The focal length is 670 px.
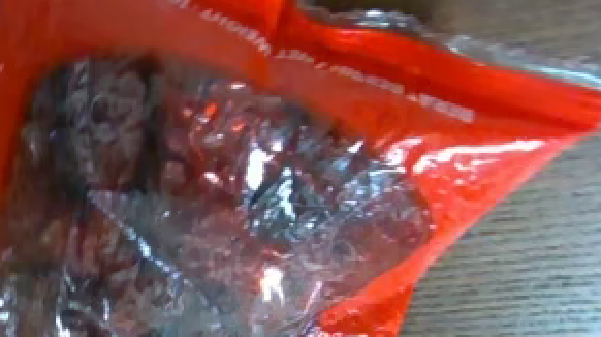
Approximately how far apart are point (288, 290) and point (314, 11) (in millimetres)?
50

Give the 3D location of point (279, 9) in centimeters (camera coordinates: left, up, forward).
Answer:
(0.4, 2.7, 11.8)

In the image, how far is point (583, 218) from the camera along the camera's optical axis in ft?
0.52

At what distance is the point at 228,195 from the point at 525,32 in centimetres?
7.2

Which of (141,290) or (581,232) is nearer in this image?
(141,290)

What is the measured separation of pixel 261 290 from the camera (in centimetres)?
12.5

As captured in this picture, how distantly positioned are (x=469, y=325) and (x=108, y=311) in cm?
8.6

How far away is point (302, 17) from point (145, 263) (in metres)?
0.05

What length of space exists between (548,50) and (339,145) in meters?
0.06

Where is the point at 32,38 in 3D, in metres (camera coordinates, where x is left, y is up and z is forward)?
(0.048, 0.024, 0.116)

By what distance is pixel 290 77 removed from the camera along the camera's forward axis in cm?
11.7

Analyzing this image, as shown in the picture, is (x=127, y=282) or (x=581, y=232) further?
(x=581, y=232)

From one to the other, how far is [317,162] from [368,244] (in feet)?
0.06

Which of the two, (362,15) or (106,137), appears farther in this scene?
(362,15)

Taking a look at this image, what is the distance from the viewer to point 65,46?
4.56 inches

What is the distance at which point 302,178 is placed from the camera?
119mm

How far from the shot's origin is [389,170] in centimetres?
12.1

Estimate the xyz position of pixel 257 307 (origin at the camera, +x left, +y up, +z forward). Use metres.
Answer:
(0.008, -0.026, 0.127)

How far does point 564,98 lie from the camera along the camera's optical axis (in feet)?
0.40

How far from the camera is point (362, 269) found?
0.13 m

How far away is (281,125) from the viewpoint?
0.12 m
